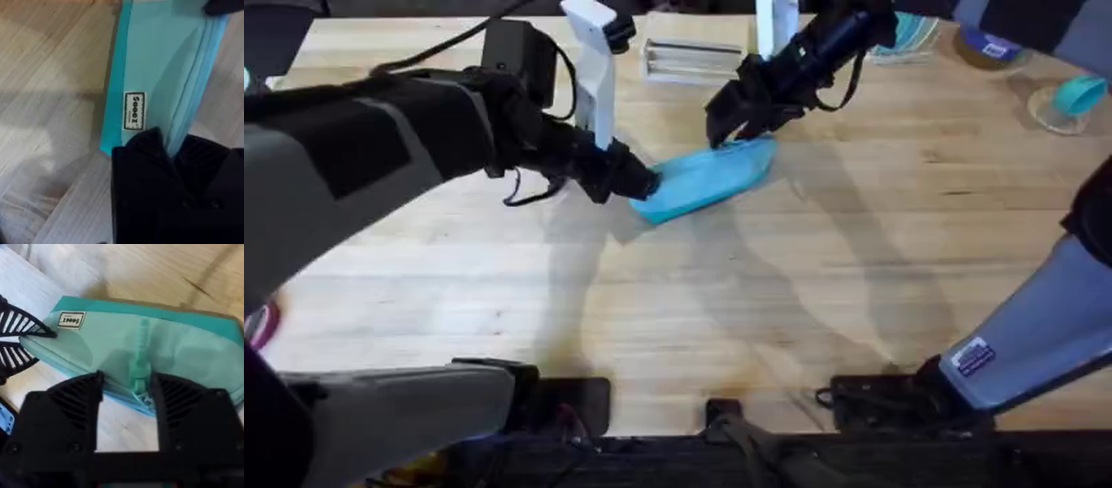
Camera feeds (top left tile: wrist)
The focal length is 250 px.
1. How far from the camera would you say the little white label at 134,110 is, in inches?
8.1 inches
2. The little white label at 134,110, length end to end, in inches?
1.2 inches
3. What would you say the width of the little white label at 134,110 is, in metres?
0.018 metres
